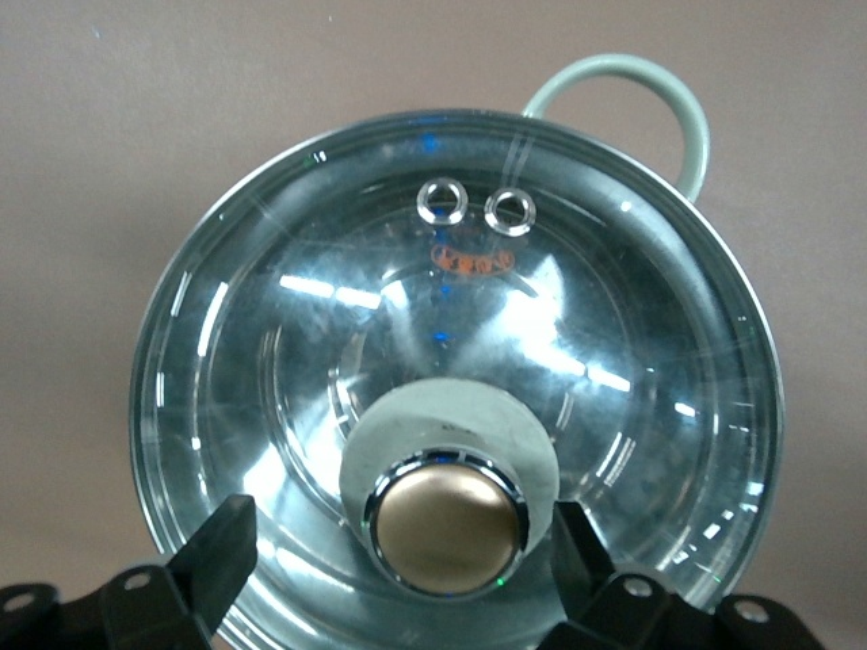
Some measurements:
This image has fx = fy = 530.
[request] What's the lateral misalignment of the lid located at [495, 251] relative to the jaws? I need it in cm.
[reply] 3.1 centimetres to the right, more or less.
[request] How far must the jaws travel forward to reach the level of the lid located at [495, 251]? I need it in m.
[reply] 0.035 metres more.
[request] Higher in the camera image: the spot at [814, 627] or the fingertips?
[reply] The fingertips are higher in the camera image.
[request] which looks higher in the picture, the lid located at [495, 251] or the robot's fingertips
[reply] The lid located at [495, 251] is higher in the picture.
